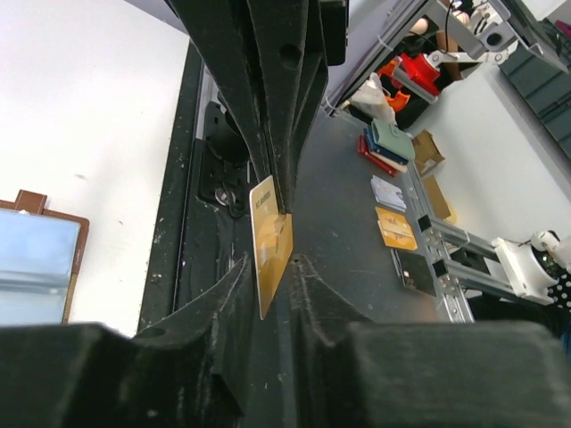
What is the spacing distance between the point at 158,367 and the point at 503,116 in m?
2.878

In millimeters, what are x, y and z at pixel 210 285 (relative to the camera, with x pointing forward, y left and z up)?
(399, 89, -77)

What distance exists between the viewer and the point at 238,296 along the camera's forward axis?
94 mm

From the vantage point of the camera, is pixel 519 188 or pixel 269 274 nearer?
pixel 269 274

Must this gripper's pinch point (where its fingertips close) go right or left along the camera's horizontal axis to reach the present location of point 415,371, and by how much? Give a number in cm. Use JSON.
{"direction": "right", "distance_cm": 1.8}

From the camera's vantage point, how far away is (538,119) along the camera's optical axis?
2.179 metres

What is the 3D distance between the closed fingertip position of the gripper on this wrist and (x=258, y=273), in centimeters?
1.7

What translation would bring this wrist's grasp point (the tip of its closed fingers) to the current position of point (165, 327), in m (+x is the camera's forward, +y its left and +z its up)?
(-0.078, 0.019, -0.004)

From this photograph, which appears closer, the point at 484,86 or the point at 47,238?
the point at 47,238

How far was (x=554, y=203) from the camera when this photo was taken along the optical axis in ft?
6.501

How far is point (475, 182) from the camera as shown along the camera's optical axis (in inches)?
95.53

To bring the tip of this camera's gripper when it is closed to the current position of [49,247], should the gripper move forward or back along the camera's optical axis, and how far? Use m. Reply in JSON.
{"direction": "forward", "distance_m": 0.158}

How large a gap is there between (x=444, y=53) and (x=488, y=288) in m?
0.915

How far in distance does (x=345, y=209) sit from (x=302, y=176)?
3.99 inches

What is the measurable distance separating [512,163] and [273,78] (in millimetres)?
2584

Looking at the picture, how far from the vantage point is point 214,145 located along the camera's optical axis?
0.502 m

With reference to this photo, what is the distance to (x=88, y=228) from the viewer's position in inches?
13.60

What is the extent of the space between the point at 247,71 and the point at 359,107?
78.5 centimetres

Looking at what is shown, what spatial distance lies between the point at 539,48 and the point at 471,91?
2.492 m

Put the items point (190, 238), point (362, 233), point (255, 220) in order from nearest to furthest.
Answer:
1. point (255, 220)
2. point (190, 238)
3. point (362, 233)

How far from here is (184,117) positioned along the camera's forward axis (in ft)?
1.707

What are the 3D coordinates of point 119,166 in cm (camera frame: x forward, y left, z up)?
(41.1, 20.0, 6.2)

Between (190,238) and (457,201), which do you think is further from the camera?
(457,201)

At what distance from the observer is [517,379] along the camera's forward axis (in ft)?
0.102

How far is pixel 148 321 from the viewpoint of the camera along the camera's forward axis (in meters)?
0.340

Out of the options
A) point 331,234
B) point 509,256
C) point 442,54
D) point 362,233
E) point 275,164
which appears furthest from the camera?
point 442,54

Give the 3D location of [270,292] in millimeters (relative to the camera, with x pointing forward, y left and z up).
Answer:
(149, 7, -31)
